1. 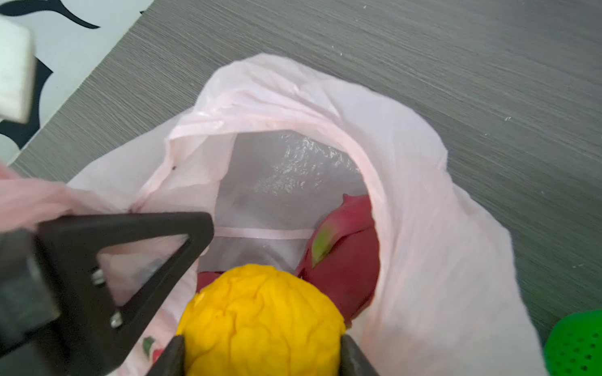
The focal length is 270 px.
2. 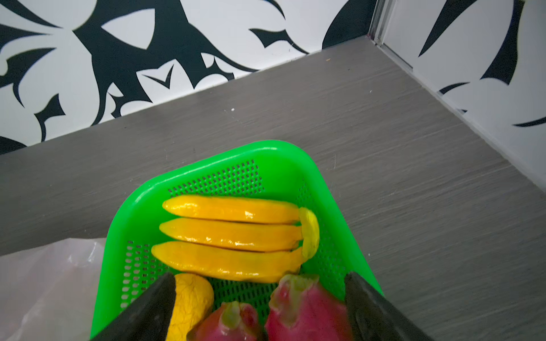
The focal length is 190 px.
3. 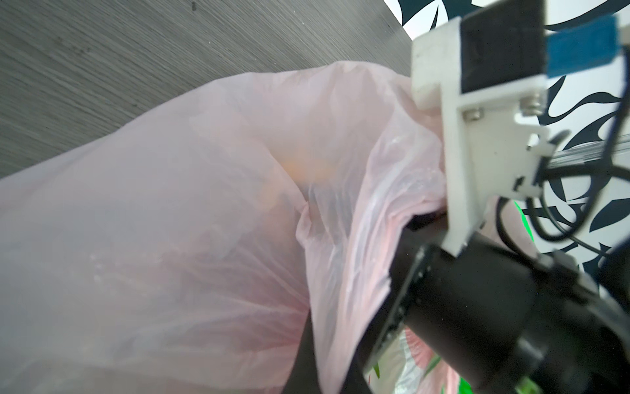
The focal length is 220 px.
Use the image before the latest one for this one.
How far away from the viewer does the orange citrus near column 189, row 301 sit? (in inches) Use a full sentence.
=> The photo places the orange citrus near column 189, row 301 at a depth of 8.2 inches.
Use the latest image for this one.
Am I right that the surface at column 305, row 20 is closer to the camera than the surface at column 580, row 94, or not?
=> yes
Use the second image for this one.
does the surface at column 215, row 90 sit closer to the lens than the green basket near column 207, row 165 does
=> no
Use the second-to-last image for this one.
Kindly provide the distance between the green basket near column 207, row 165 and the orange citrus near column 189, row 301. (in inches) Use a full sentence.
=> Going straight from the green basket near column 207, row 165 to the orange citrus near column 189, row 301 covers 6.0 inches.
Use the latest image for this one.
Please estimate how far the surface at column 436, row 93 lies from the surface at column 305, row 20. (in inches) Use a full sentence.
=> Between the surface at column 436, row 93 and the surface at column 305, row 20, the distance is 10.6 inches.
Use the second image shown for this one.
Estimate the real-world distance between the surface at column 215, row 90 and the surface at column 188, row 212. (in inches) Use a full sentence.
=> A straight line from the surface at column 215, row 90 to the surface at column 188, row 212 would be 13.9 inches long.
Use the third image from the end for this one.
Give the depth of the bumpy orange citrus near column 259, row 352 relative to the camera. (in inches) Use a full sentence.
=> The distance from the camera to the bumpy orange citrus near column 259, row 352 is 3.0 inches.
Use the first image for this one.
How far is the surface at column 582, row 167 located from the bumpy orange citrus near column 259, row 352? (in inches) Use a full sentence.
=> The straight-line distance between the surface at column 582, row 167 and the bumpy orange citrus near column 259, row 352 is 14.3 inches.
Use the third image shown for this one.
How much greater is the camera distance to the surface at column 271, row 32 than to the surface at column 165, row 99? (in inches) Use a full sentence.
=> Seen from the camera, the surface at column 271, row 32 lies further off than the surface at column 165, row 99 by about 3.0 inches.
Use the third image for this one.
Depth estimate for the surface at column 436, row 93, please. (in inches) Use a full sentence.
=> The estimated depth of the surface at column 436, row 93 from the camera is 3.4 inches.
